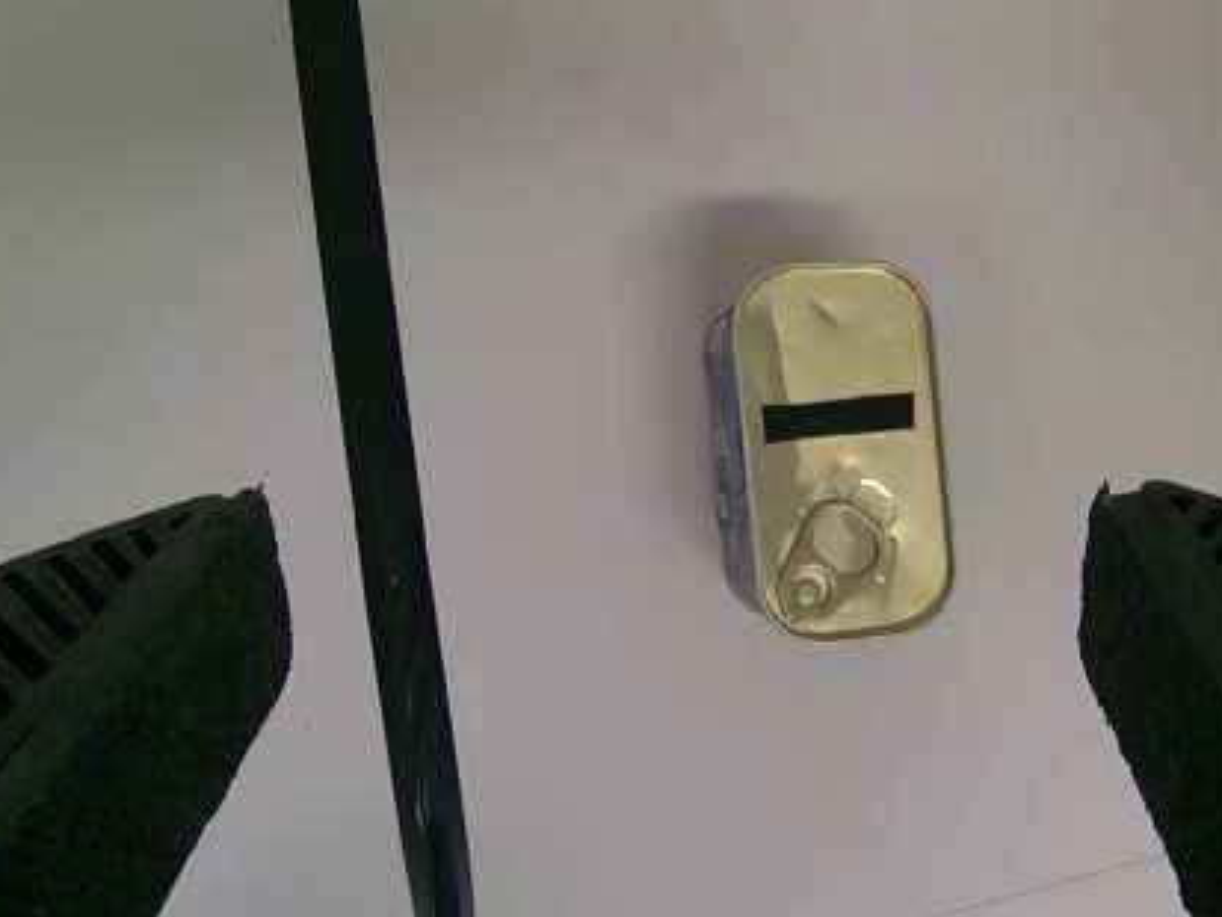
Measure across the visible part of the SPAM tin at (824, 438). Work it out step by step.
True size ≈ 9.9 cm
Endpoints: (807, 265), (844, 636)
Size in pixels = √((844 − 807)² + (636 − 265)²) = 373 px
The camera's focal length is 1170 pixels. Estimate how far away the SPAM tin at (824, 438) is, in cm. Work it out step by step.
Distance = focal length × true size / size in pixels = 1170 × 9.9 / 373 = 31.1 cm
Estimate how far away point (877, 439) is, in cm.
31.6
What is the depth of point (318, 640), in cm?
31.5
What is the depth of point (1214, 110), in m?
0.41
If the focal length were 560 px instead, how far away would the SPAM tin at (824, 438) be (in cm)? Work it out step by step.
Distance = focal length × true size / size in pixels = 560 × 9.9 / 373 = 14.9 cm
